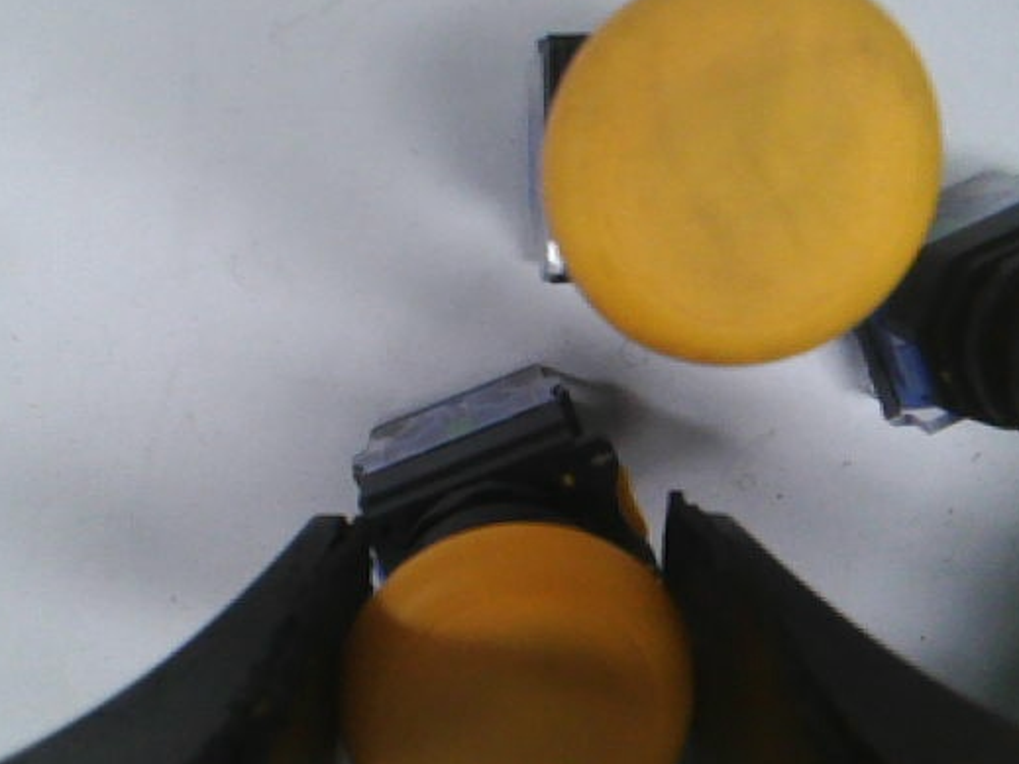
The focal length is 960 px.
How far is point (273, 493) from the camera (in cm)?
17.5
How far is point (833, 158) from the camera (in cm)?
9.1
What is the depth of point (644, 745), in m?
0.103
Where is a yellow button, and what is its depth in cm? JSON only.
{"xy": [741, 142], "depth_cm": 9.0}
